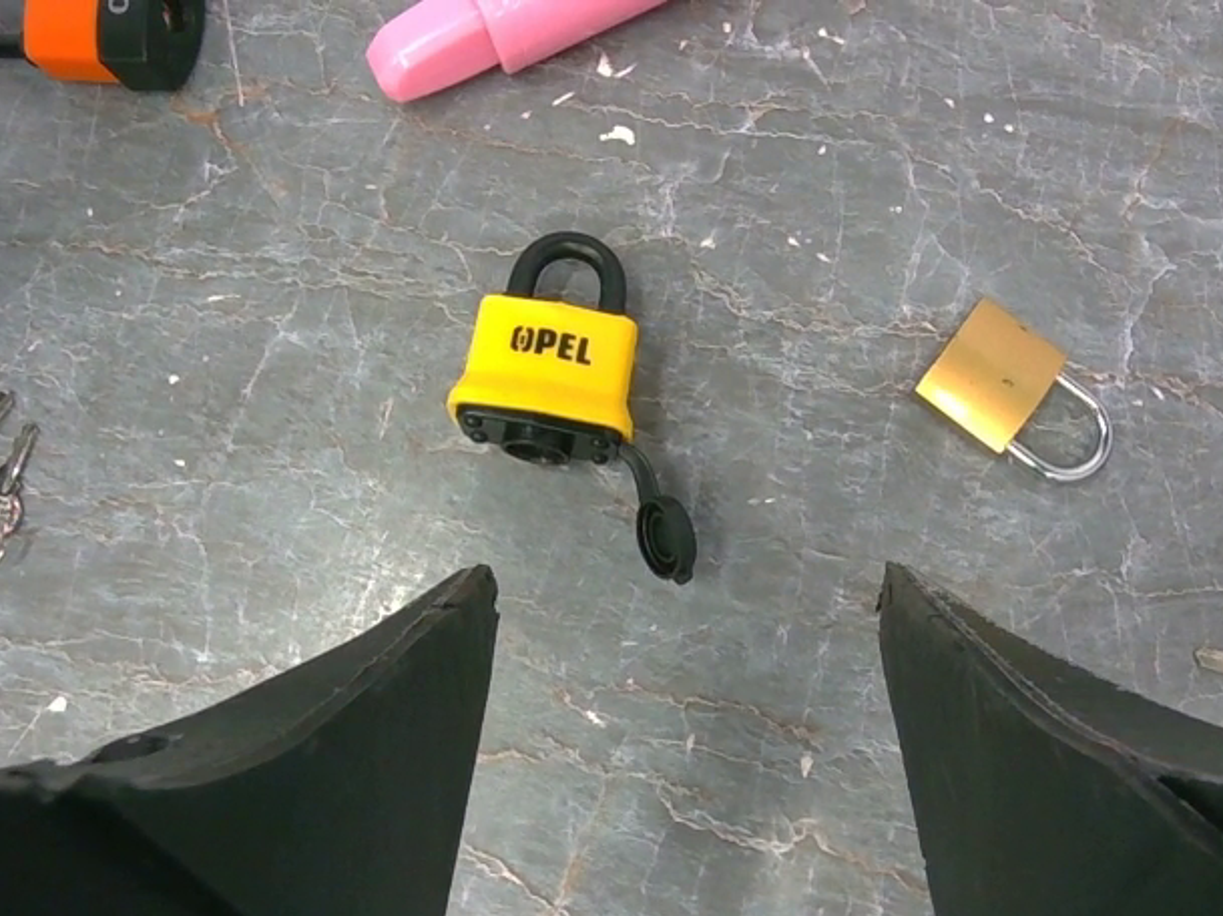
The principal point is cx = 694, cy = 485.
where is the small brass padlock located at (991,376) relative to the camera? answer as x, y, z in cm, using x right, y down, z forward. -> (8.4, -3.1, 24.7)
